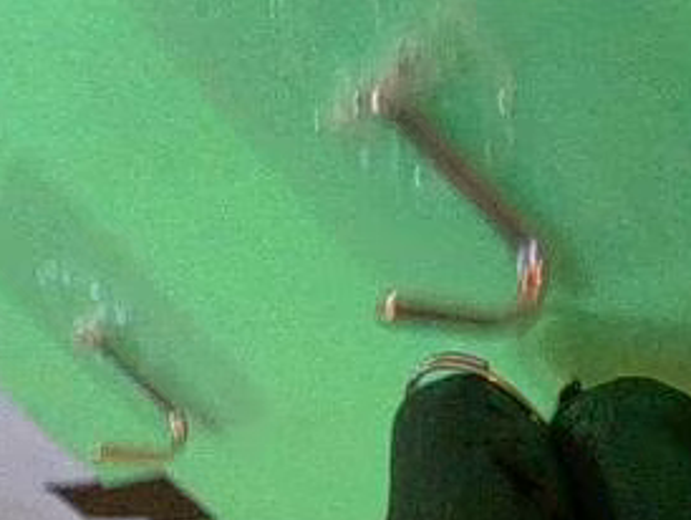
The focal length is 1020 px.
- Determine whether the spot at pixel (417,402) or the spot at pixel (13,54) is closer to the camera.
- the spot at pixel (417,402)
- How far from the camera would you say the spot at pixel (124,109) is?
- approximately 0.144 metres
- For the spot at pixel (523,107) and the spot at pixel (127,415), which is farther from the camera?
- the spot at pixel (127,415)
